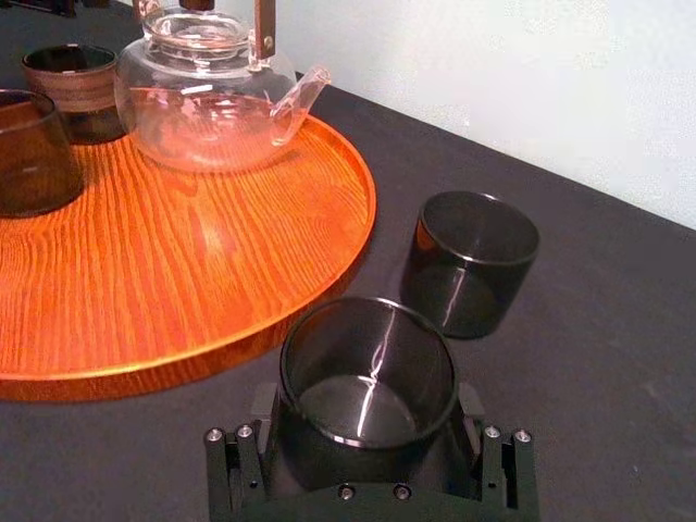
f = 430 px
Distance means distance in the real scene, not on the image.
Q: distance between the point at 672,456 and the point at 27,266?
35.8 cm

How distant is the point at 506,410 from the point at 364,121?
34.2 cm

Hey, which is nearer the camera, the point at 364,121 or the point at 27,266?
the point at 27,266

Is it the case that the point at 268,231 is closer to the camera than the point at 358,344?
nope

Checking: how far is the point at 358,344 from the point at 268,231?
13.2 cm

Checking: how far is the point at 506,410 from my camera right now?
21.4 cm

